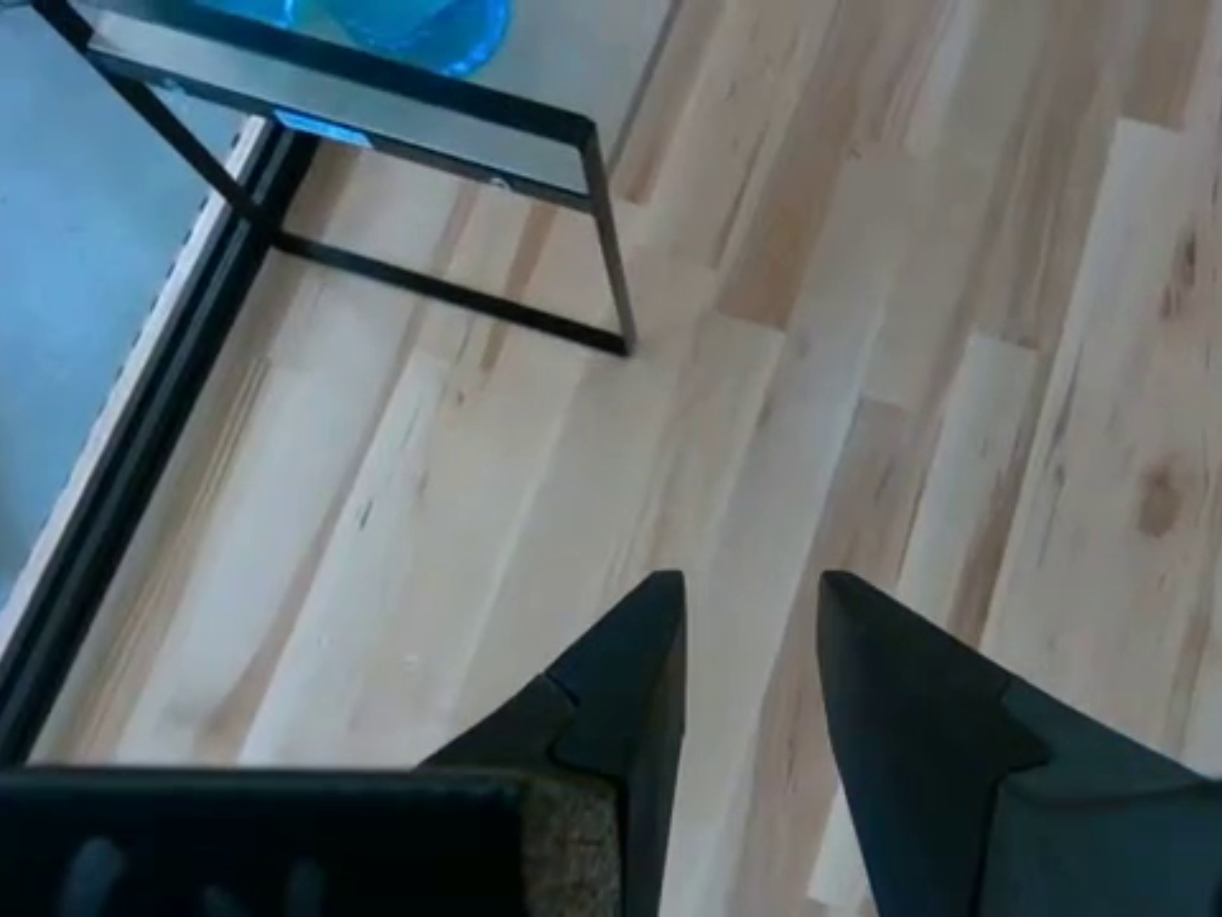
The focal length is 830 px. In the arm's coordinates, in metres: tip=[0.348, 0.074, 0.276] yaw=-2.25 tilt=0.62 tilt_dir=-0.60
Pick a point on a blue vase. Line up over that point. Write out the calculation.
Blue vase: at (446, 47)
Spot straight below the gripper: (744, 667)
Error right in the image ≈ -0.097 m
Error up in the image ≈ 0.195 m
Image right, in the arm's axes = (cos(yaw), sin(yaw)) = (cos(-2.25), sin(-2.25)) = (-0.628, -0.778)
Image up, in the arm's axes = (-sin(yaw), cos(yaw)) = (0.778, -0.628)
Move = error right · image right + error up · image up = -0.097 · (-0.628, -0.778) + 0.195 · (0.778, -0.628) = (0.213, -0.047) m
Target = tip + move = (0.348, 0.074) + (0.213, -0.047) = (0.561, 0.027) m
Distance to move = √(0.213² + (-0.047)²) = 0.218 m
Lined up before moving (within 0.02 m)? 0.218 ≥ 0.02, so no
